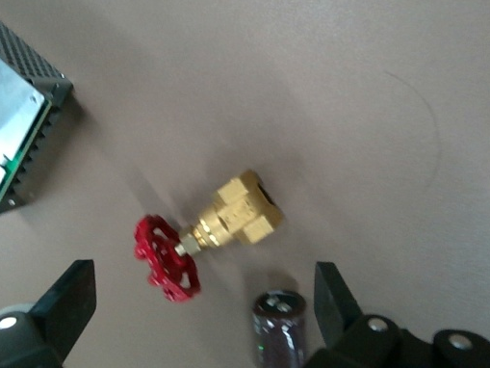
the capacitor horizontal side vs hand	right
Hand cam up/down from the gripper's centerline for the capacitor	down
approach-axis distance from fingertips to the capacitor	2.7 cm
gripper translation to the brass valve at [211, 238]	right by 0.1 cm, up by 0.7 cm and forward by 3.5 cm
